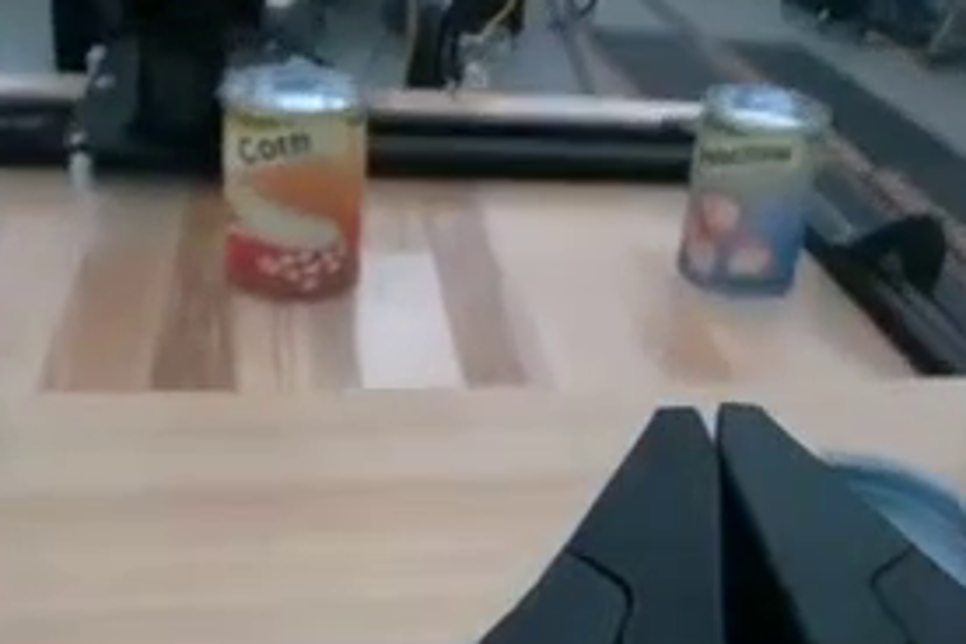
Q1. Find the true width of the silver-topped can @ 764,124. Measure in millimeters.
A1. Looks like 65 millimeters.

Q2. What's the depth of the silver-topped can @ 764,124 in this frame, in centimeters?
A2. Close to 60.2 centimeters.

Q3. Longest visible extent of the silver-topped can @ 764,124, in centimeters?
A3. About 11.9 centimeters.

